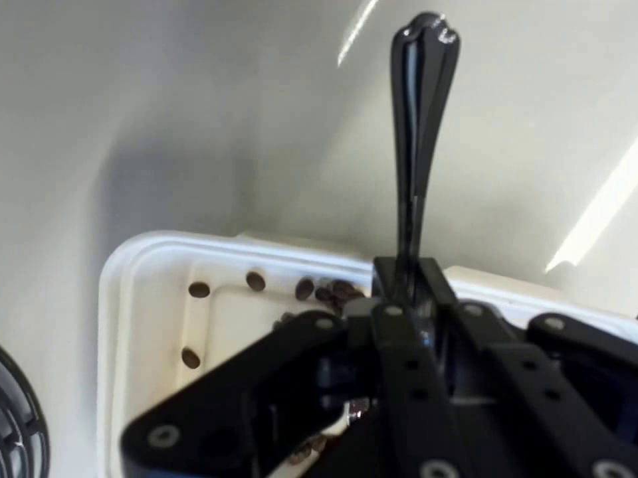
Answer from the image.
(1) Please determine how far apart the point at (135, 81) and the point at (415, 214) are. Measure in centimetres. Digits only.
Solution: 16.4
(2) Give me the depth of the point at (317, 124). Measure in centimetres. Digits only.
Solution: 24.5
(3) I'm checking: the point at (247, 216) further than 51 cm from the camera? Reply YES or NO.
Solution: NO
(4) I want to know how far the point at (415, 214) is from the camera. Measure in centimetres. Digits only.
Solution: 15.4
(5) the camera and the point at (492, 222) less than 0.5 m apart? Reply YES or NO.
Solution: YES
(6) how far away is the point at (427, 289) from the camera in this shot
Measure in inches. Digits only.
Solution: 5.8
